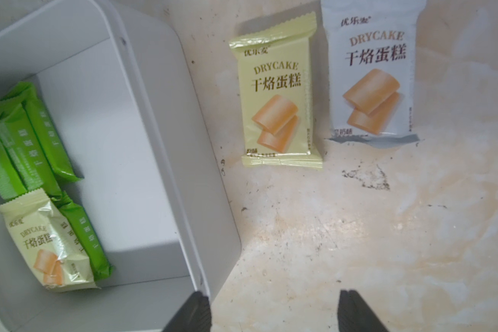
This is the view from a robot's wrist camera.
Relative to the gripper's fingertips, the white storage box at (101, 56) is positioned one hundred thirty-three millimetres left, fifty-seven millimetres up and one hundred thirty-six millimetres forward.
Relative to the gripper's fingertips, the white packet at (370, 10) is positioned fifty millimetres right, eighty-seven millimetres up and ninety-one millimetres forward.
The pale yellow packet at (42, 234) sits two hundred eight millimetres from the gripper's fingertips.
